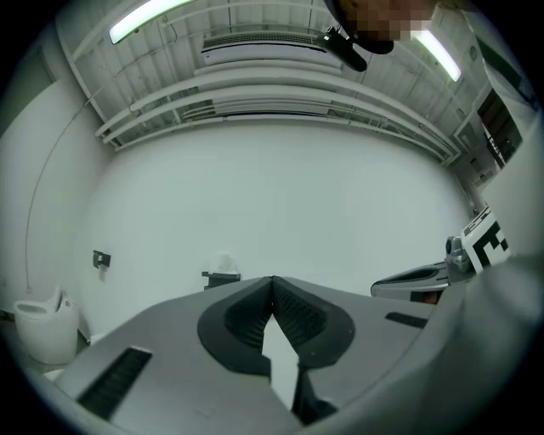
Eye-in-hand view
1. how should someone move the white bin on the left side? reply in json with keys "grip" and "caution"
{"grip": "hold it by the rim or both sides", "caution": "keep it upright so nothing spills out"}
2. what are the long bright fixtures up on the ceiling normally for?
lighting up the room
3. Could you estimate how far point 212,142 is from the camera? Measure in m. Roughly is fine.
1.06 m
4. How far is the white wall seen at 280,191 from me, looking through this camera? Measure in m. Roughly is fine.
0.82 m
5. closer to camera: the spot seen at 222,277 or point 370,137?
the spot seen at 222,277
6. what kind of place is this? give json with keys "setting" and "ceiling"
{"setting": "indoor workshop or lab-like space", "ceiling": "high and white with exposed beams"}
